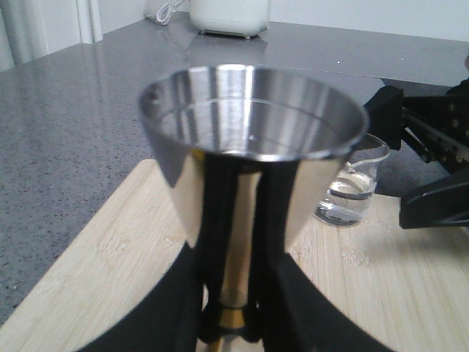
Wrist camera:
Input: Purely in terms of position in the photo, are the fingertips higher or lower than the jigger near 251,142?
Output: The fingertips are lower in the photo.
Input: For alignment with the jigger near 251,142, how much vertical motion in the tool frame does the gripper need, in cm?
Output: The up/down offset of the jigger near 251,142 from the tool axis, in the gripper's own frame, is 4.3 centimeters up.
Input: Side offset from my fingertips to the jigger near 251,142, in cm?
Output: The horizontal offset in the image from the tool tip to the jigger near 251,142 is 0.5 centimeters right.
